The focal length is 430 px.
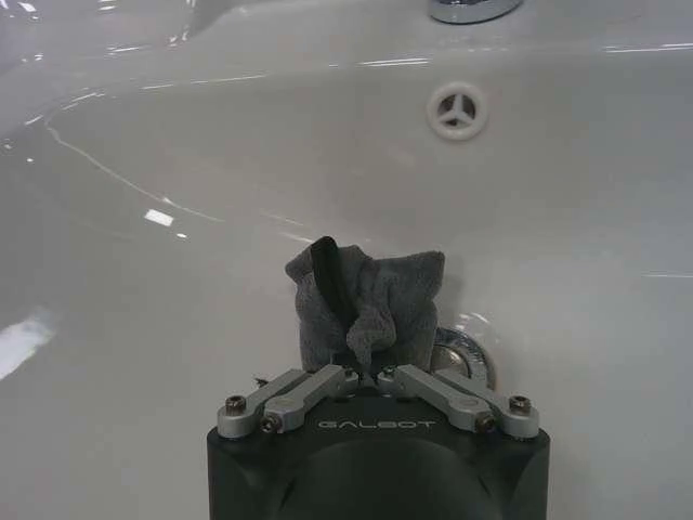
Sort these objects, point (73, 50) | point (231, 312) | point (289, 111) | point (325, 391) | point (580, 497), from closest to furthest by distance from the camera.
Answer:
point (325, 391) < point (580, 497) < point (289, 111) < point (231, 312) < point (73, 50)

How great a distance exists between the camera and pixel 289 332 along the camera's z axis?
0.840 ft

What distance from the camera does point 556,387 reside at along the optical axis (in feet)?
0.68

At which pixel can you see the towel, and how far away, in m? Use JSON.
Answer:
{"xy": [368, 303], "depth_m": 0.207}

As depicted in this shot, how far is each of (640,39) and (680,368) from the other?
14.3cm

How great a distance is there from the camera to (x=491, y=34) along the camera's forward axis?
196 mm

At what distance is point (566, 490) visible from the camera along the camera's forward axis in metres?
0.19

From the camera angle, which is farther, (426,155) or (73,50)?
(73,50)

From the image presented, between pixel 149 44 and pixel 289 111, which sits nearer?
pixel 289 111

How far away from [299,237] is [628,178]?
0.584 ft

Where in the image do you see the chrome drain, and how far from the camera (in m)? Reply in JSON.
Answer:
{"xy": [469, 352], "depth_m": 0.227}

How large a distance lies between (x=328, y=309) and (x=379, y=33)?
0.486 ft

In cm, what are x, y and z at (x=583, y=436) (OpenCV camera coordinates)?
(11.4, 8.1, 19.5)

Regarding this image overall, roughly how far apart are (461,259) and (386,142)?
7.9cm

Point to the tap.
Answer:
[466,10]

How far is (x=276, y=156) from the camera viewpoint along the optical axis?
0.25 m

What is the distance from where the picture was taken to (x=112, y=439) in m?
0.25

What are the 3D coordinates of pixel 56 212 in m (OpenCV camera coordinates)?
(-0.178, -0.031, 0.264)

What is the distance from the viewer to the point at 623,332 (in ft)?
0.67

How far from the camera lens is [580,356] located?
0.21 m
